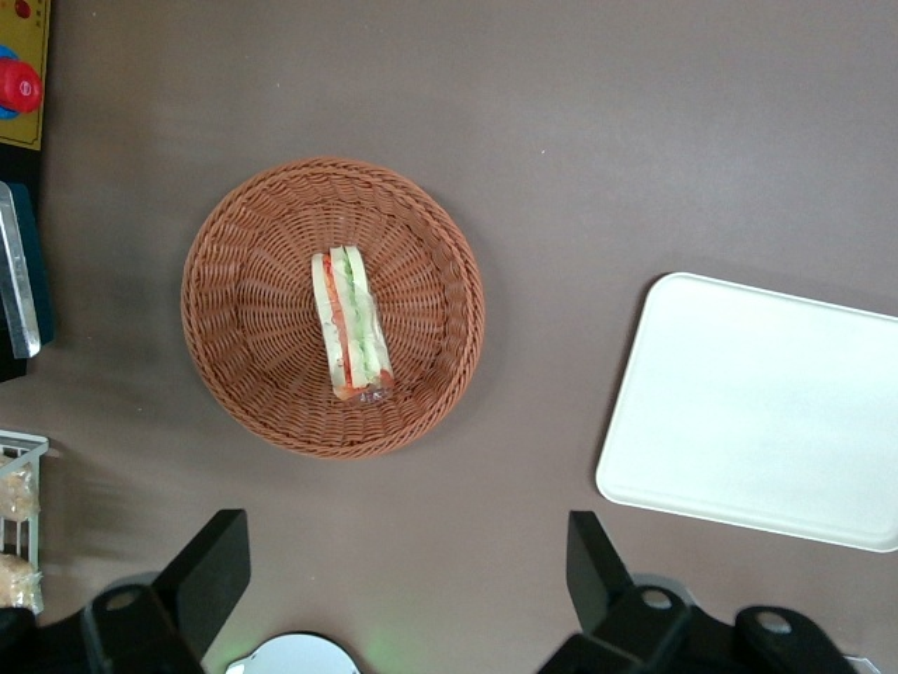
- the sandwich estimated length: 0.151 m
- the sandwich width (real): 0.050 m
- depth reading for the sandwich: 0.473 m
